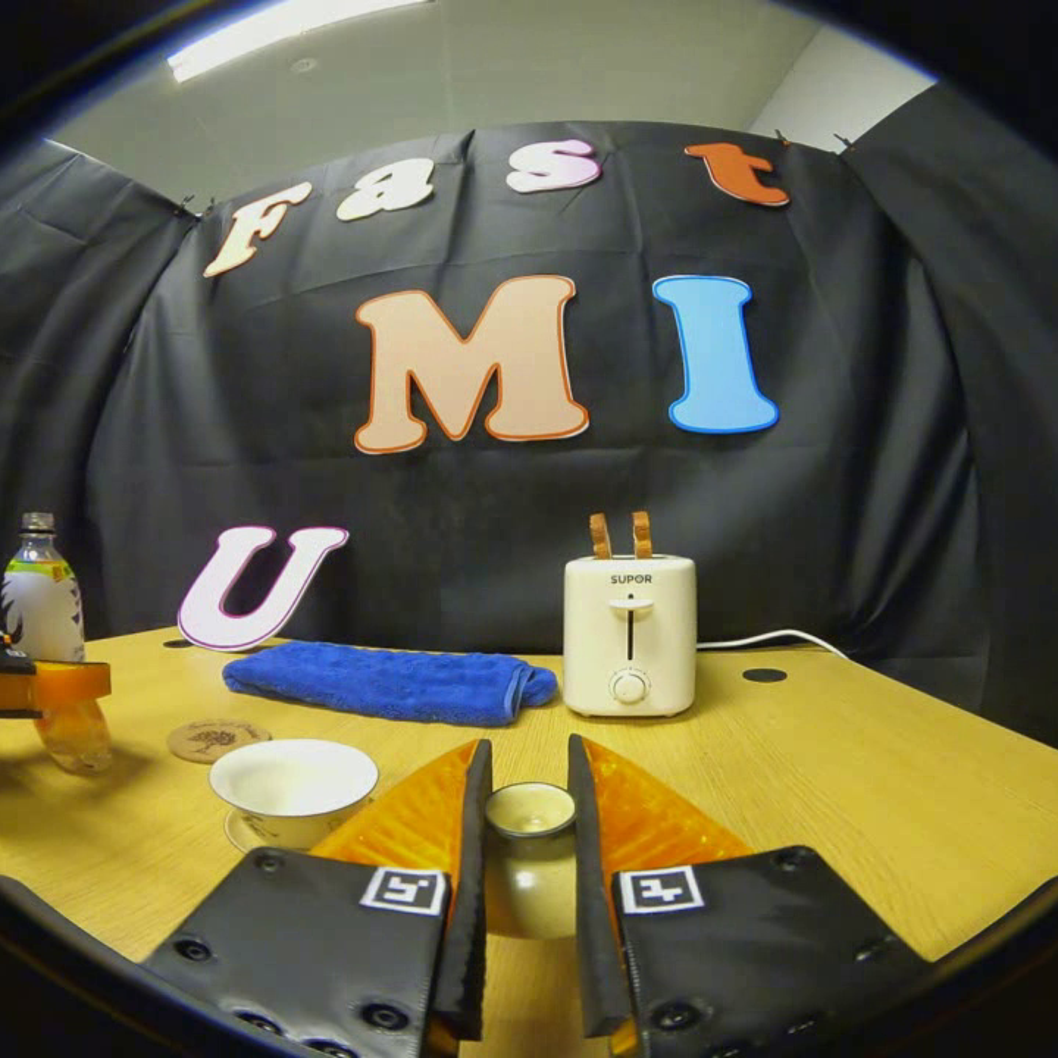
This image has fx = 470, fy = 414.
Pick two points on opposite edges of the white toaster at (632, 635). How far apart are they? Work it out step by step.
Physical size ≈ 13.3 cm
Opposite edges: (563, 635), (695, 635)
Apparent size = 695 - 563 = 132 px
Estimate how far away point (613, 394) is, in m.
0.713
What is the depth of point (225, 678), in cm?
48.1
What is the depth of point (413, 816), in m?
0.088
